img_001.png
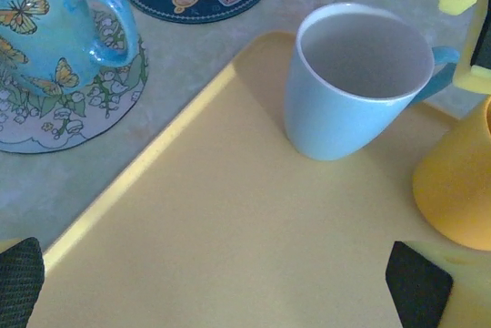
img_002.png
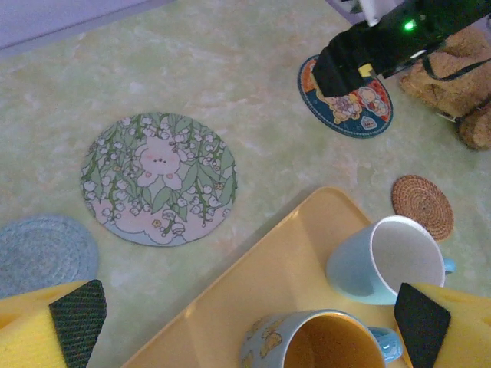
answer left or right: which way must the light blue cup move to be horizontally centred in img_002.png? left
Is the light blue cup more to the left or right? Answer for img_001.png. right
